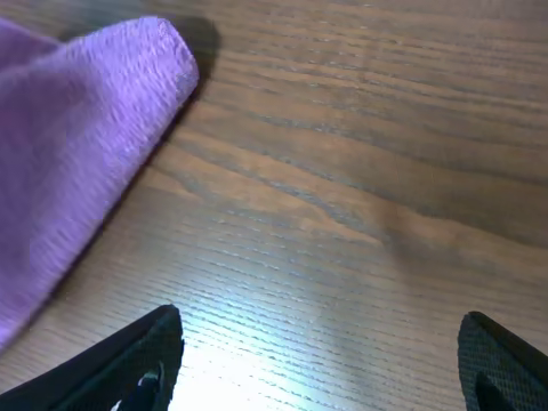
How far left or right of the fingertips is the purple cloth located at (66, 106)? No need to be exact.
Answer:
left by 6 inches
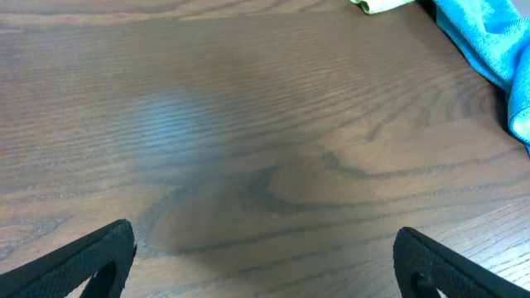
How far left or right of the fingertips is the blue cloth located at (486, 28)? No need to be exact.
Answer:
right by 11 inches
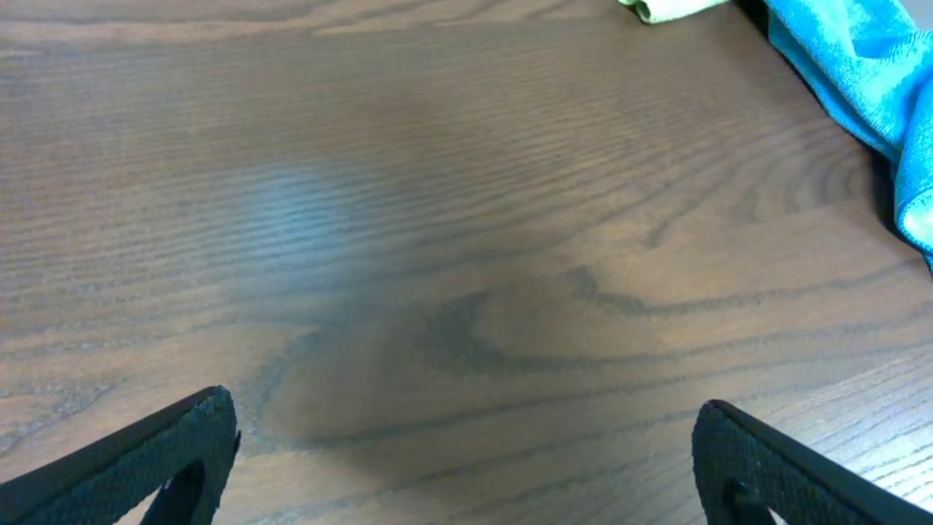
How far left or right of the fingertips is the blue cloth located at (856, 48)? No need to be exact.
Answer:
right by 11 inches
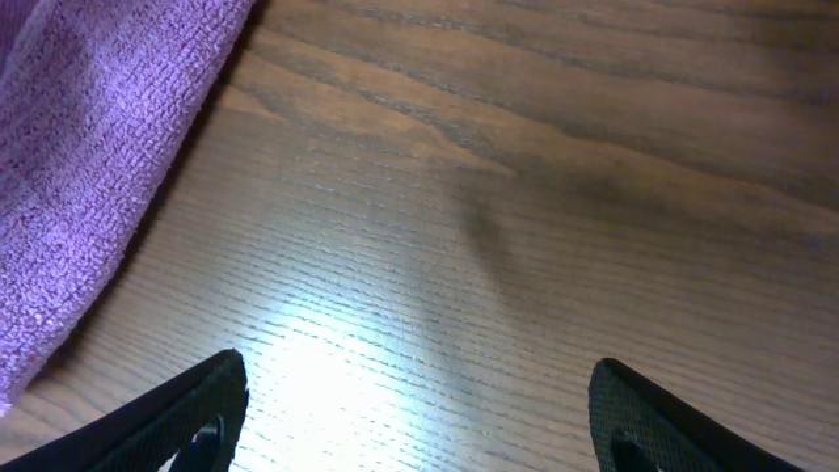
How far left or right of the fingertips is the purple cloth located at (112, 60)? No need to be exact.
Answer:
left by 5 inches
